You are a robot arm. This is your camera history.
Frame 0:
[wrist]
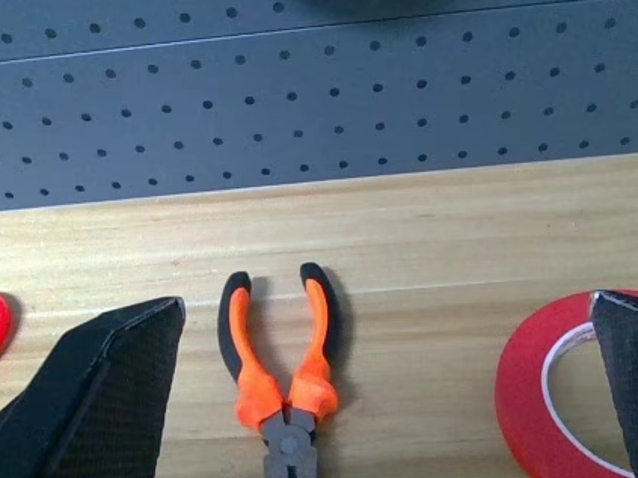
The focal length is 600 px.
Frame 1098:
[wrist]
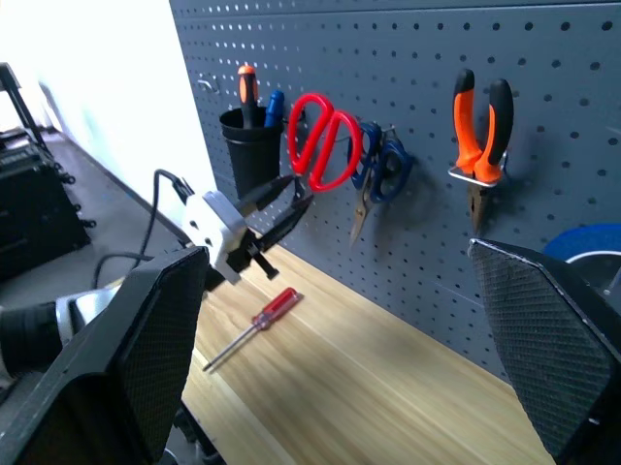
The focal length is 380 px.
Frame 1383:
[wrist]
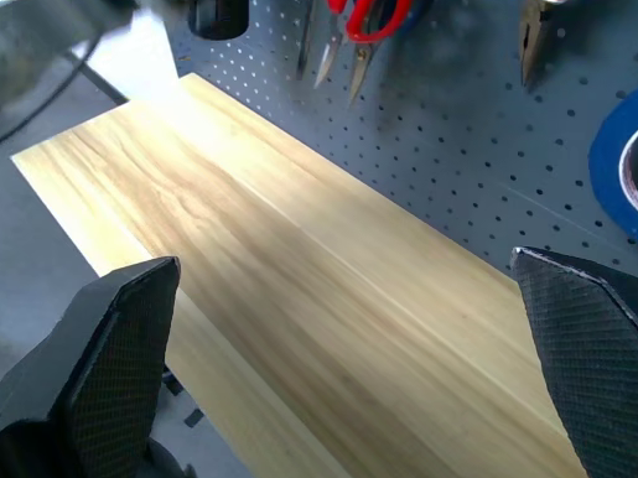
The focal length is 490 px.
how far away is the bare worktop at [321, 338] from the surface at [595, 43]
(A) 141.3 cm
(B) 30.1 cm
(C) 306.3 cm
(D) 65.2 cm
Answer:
(B)
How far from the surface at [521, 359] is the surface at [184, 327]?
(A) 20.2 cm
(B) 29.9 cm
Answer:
(B)
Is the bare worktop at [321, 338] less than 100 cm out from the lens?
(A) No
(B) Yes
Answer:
(B)
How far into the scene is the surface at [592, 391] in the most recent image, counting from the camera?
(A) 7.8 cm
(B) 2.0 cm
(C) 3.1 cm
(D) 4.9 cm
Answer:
(A)
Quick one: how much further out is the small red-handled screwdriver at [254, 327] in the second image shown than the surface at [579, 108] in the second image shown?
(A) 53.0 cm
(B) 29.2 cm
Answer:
(B)
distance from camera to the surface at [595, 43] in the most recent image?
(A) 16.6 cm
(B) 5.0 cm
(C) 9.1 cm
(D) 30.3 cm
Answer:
(D)
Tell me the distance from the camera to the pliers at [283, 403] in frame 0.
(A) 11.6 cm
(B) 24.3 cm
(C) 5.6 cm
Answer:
(B)
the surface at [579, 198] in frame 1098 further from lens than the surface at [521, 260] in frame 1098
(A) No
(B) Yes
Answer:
(B)
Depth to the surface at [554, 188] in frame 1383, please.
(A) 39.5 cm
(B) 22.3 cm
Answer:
(A)
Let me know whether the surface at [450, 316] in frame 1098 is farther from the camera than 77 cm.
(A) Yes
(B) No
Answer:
(B)
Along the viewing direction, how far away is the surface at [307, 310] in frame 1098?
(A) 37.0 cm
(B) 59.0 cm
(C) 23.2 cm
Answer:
(B)
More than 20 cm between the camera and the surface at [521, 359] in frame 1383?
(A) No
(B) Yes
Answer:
(B)
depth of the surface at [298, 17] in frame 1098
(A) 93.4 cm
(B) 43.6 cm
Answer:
(B)
